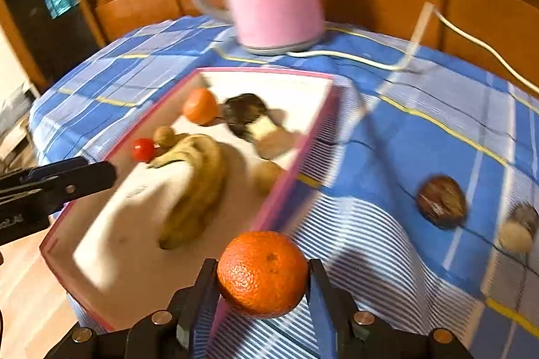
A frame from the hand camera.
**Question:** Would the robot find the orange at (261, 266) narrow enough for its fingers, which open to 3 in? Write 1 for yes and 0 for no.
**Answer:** 1

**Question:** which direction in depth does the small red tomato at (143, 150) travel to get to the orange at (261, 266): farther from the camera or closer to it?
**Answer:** Closer.

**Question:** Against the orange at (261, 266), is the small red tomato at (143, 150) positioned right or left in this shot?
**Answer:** Left.

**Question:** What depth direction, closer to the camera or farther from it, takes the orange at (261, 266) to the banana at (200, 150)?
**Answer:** Farther.

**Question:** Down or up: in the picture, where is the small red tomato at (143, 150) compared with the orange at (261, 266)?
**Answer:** Up.

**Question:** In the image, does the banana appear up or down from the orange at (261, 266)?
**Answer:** Up.

